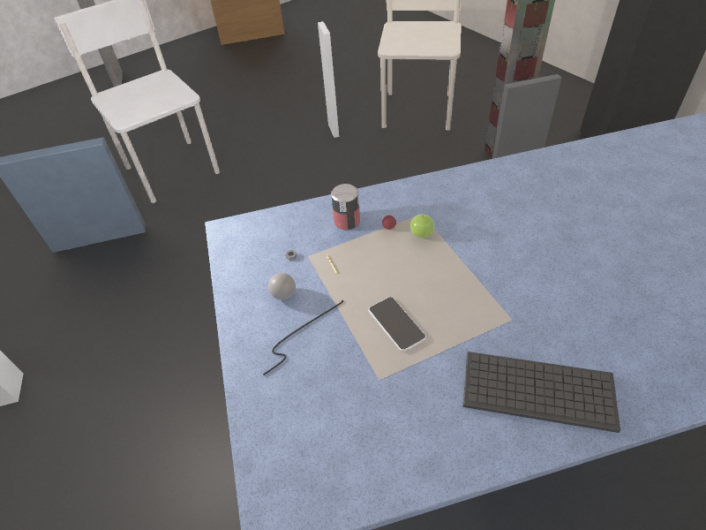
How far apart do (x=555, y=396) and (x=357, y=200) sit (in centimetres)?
68.2

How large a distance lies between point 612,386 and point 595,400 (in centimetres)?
5.6

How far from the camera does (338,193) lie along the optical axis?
1393 mm

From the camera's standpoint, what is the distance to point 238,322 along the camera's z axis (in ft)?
4.13

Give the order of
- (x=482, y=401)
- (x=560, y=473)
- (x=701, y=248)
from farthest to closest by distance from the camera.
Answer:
1. (x=560, y=473)
2. (x=701, y=248)
3. (x=482, y=401)

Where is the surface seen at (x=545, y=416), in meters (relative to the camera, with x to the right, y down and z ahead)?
(0.384, 0.301, 1.041)

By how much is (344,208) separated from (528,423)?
68.9 centimetres

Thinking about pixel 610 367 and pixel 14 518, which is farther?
pixel 14 518

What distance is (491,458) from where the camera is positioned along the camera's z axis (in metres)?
1.01

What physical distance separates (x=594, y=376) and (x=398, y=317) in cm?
43.4

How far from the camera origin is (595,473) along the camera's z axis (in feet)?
5.64

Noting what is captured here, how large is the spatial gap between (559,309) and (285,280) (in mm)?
651

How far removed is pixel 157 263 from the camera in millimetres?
2481

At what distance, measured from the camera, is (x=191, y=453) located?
184.3 centimetres

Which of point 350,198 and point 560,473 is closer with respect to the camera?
point 350,198

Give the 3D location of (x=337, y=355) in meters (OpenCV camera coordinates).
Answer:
(-0.035, 0.204, 1.181)

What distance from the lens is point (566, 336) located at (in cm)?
118.1

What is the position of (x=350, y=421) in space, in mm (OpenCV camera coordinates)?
(-5, 321, 1072)

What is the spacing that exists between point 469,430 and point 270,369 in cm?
44.2

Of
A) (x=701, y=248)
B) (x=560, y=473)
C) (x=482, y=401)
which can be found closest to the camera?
(x=482, y=401)

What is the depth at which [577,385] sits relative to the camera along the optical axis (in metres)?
1.08

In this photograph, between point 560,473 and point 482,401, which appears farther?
point 560,473

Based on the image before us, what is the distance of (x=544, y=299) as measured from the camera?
4.116 feet
